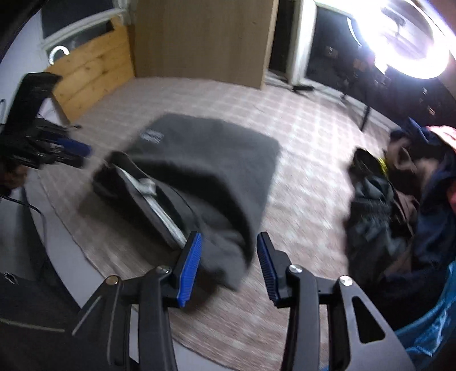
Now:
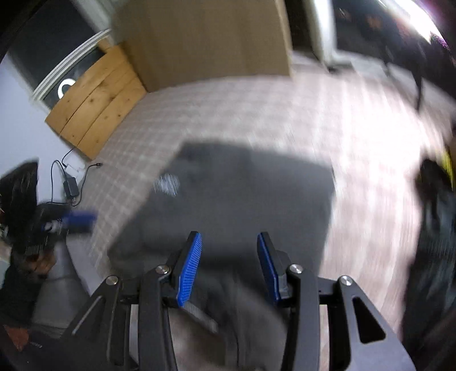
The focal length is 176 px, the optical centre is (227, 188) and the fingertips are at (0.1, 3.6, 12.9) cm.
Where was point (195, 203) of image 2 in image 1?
[175, 148]
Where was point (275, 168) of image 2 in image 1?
[240, 133]
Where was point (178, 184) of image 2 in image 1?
[162, 136]
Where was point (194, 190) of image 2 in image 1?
[174, 141]
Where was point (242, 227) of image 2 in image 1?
[213, 165]
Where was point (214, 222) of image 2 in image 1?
[190, 160]
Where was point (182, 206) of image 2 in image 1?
[165, 150]
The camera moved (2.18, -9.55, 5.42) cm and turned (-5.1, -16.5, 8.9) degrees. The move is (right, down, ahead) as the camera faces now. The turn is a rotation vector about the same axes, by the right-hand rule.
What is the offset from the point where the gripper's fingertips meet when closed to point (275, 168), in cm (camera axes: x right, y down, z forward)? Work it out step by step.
Match in image 1: (240, 133)
Lens distortion: small
With the camera's turn undone = (240, 133) rotated by (5.1, 16.5, -8.9) degrees = (284, 106)
Disparity in y = 106 − 168 = -62 px
Pixels from centre = 106 − 188 = -82 px
Depth = (focal length × move down − pixels from centre × move ahead) ÷ disparity = (176 × (-9.55) − (-82) × 5.42) ÷ (-62) = (-1680.8 − (-444.44)) ÷ (-62) = -1236.36 ÷ (-62) = 19.9 cm
Right of the camera ≈ 5.6 cm
Down from the camera ≈ -2.4 cm
Offset = (right, down, depth) − fingertips = (5.6, -2.4, 19.9) − (0.1, 3.6, 12.9) = (5.5, -6.0, 7.0) cm
Between the fingers? no
